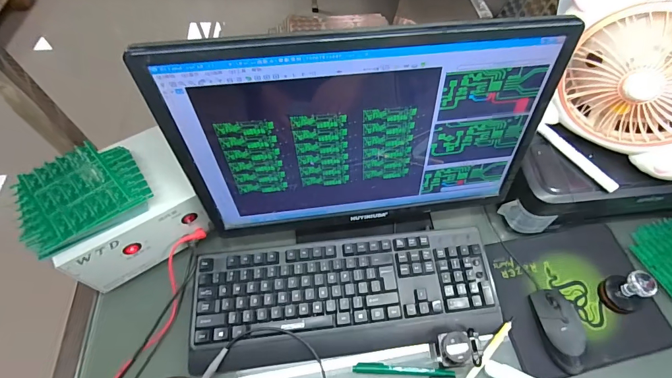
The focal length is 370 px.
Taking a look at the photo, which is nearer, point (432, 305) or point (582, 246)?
point (432, 305)

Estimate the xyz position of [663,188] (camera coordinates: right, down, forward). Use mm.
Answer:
(500, -1, 514)

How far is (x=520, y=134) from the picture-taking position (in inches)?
17.97

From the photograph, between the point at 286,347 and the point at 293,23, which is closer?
the point at 286,347

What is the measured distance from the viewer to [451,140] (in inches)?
17.86

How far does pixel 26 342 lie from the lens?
99.6cm

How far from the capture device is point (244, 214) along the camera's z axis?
0.522 m

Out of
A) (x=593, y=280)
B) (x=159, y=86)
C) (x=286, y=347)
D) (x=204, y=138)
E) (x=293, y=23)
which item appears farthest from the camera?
(x=293, y=23)

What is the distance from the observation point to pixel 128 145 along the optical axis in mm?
559

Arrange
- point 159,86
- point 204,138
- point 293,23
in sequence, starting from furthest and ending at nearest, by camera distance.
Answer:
point 293,23 > point 204,138 > point 159,86

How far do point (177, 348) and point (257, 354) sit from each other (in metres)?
0.114

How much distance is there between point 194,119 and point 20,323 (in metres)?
0.958

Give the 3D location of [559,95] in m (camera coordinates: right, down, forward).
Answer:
(0.334, -0.139, 0.513)

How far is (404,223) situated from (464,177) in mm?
150

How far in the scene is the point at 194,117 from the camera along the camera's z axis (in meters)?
0.398

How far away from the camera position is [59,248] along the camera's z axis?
0.468m

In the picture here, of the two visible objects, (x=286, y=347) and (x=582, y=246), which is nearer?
(x=286, y=347)

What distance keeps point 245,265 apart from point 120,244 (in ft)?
0.539

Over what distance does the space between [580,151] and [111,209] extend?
669 millimetres

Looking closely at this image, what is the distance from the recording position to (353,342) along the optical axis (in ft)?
1.693

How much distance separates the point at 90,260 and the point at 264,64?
0.363m

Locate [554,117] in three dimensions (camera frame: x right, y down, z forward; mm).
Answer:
(345, -113, 543)

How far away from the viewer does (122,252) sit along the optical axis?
535mm
